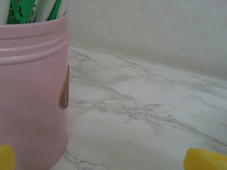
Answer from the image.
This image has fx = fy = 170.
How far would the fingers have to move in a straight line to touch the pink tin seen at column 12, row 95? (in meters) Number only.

0.073

